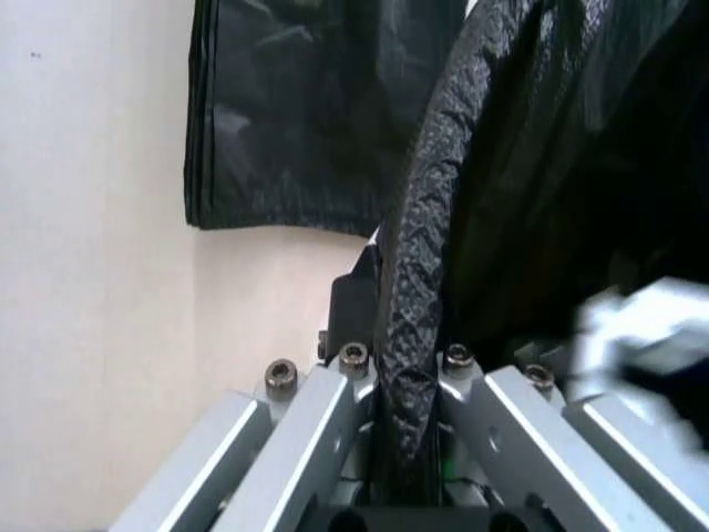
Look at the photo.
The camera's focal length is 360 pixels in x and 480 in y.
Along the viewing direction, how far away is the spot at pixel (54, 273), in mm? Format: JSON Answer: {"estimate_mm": 394}
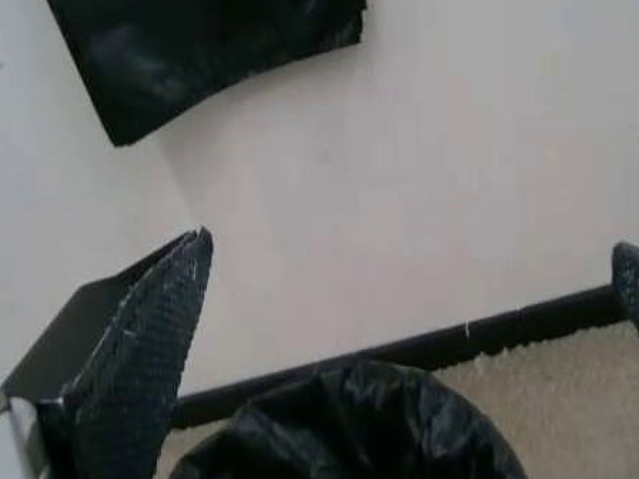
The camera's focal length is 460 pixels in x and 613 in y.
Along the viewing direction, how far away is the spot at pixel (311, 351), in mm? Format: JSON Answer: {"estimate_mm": 738}
